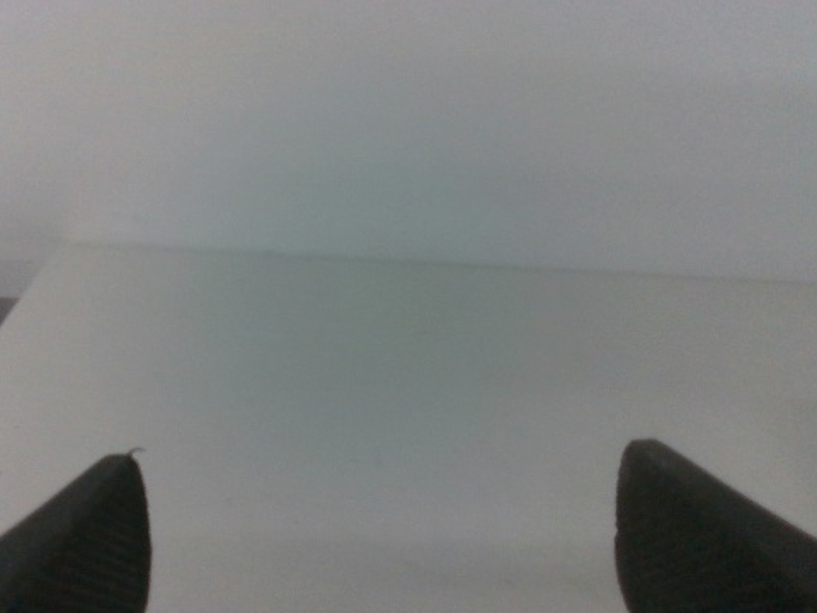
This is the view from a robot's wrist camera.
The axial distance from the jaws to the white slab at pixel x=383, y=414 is 0.298 m.
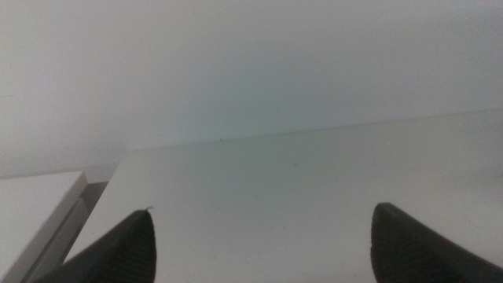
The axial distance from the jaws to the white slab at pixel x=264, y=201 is 0.296 m.
